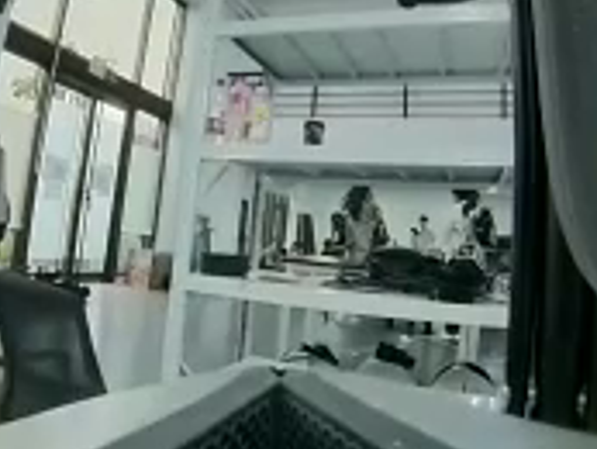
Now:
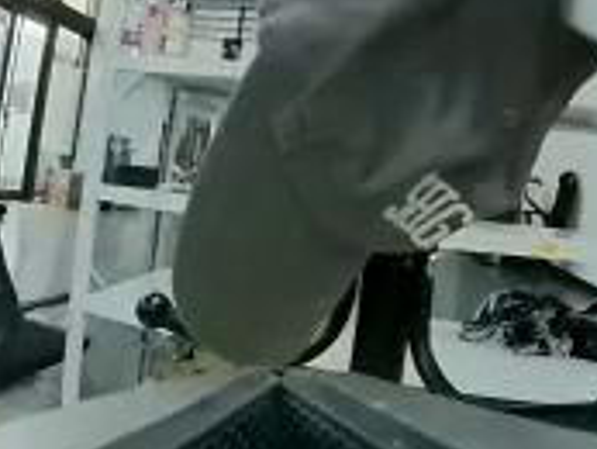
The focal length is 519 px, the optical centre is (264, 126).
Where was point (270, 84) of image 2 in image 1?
moved
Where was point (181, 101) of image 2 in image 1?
[262, 182]
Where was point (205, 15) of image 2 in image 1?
[284, 99]
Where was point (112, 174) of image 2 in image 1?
[198, 263]
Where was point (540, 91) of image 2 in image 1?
moved
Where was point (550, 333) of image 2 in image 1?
out of view
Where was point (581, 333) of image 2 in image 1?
out of view
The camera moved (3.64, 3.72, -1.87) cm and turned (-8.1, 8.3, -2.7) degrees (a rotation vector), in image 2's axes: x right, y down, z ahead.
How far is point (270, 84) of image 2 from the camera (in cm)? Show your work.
In image 1: it moved, so can't triangulate
Depth by eye ≈ 15.0 cm
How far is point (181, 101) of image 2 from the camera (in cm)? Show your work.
In image 1: (262, 182)
Lens distortion: small
Corrected for the turn = (262, 182) rotated by (8.1, -8.3, 2.7) degrees = (185, 107)
Parallax in y = 107 − 101 = 6 px, too small to triangulate
Depth by eye ≈ 216.5 cm
